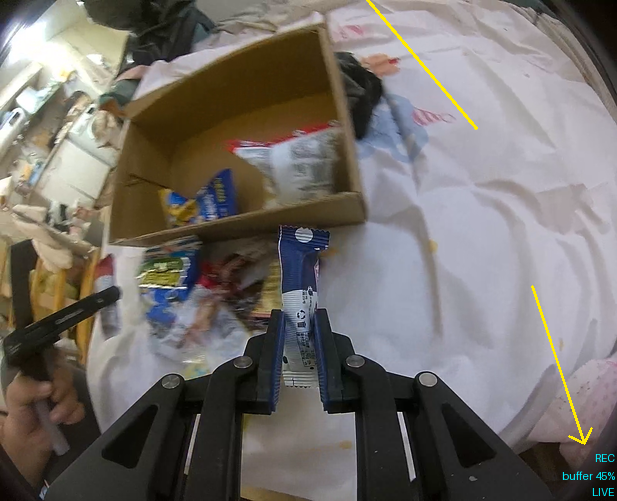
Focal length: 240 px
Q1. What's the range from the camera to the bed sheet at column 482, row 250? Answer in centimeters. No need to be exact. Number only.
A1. 16

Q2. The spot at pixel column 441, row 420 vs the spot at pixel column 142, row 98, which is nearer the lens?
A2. spot at pixel column 441, row 420

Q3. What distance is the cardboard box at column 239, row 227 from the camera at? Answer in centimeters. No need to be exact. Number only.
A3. 22

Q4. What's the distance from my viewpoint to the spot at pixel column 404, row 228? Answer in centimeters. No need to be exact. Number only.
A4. 20

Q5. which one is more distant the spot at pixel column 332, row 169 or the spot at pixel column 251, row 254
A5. spot at pixel column 251, row 254

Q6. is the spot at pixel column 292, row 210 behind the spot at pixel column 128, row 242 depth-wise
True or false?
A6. False.

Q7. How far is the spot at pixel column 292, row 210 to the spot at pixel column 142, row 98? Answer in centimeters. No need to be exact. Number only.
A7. 33

